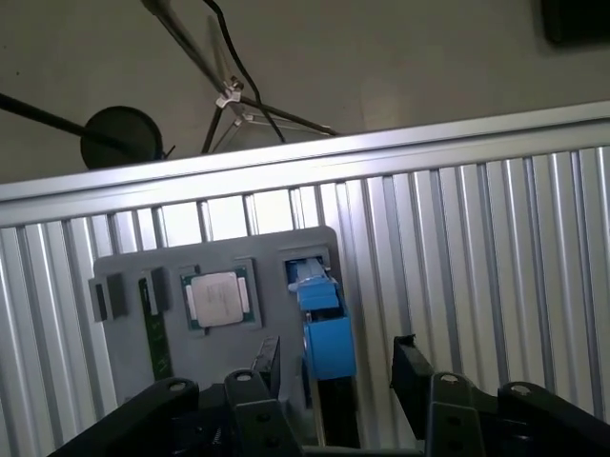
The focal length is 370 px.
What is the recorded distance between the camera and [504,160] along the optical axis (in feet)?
1.035

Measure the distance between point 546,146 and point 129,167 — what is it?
0.355 meters

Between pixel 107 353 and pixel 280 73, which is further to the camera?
pixel 280 73

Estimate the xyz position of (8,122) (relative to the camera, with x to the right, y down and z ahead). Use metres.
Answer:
(-0.914, -0.332, 1.130)

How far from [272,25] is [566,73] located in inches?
35.30

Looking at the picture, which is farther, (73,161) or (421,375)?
(73,161)

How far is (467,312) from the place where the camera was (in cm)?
32.1

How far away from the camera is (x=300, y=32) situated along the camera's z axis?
3.624ft

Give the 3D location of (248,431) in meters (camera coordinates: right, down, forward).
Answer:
(-0.012, 0.040, 0.073)

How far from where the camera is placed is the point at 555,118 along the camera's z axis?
12.26 inches

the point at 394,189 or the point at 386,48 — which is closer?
the point at 394,189

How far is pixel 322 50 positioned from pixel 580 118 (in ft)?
3.051

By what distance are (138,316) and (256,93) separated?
0.903m

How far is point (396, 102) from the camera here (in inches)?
43.96

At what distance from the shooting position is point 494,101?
111.6cm

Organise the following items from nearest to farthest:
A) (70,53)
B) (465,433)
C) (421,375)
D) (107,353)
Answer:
(465,433) < (421,375) < (107,353) < (70,53)

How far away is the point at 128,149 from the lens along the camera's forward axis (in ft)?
3.590

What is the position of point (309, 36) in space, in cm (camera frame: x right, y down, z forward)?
(0.7, -57.9, 110.5)

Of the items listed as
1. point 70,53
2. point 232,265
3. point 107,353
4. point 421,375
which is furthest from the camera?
point 70,53

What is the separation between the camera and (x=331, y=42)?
1107 millimetres

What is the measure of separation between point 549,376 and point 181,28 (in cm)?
56.8

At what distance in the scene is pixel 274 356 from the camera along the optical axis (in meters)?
0.123

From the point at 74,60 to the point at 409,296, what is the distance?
1.250 meters
